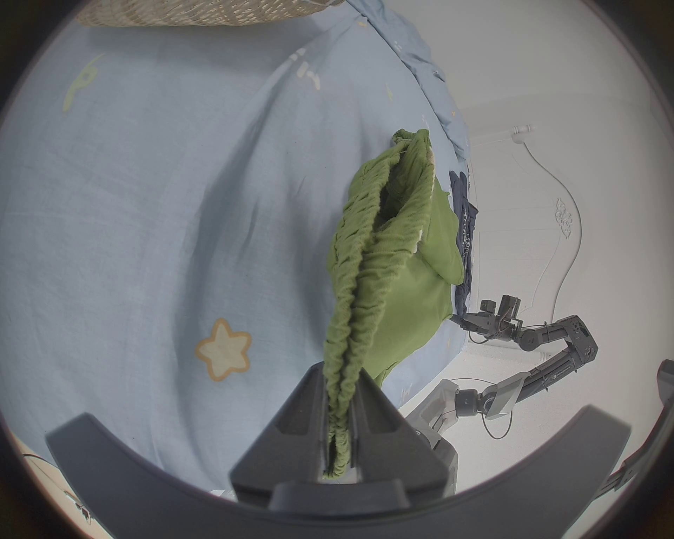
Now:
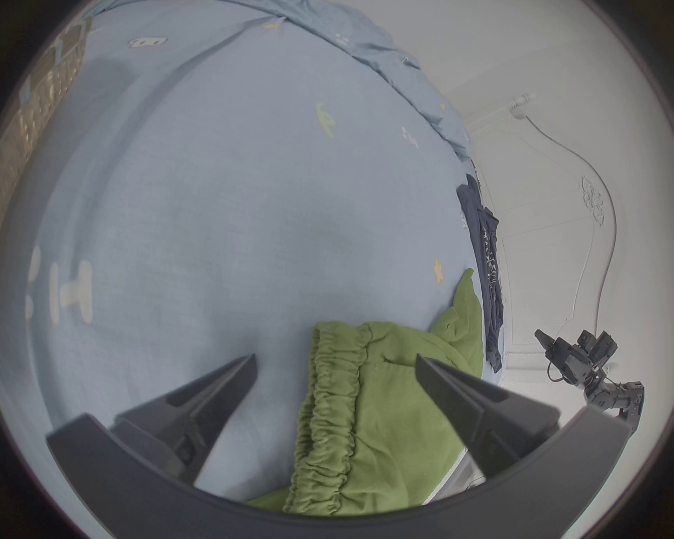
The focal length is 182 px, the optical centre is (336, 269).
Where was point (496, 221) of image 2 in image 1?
[476, 211]
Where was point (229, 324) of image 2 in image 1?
[361, 133]
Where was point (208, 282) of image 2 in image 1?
[357, 116]
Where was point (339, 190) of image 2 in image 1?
[393, 122]
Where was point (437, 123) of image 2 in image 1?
[446, 125]
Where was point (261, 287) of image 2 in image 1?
[370, 131]
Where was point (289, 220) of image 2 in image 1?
[379, 119]
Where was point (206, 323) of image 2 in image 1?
[355, 126]
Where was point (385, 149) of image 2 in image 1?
[412, 120]
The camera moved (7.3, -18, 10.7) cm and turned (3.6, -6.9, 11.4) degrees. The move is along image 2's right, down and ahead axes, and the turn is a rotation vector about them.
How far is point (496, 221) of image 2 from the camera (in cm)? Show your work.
In image 1: (476, 211)
Lens distortion: too large to triangulate
Depth ≈ 52.0 cm
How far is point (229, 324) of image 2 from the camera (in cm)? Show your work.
In image 1: (361, 133)
Lens distortion: too large to triangulate
Depth ≈ 8.1 cm
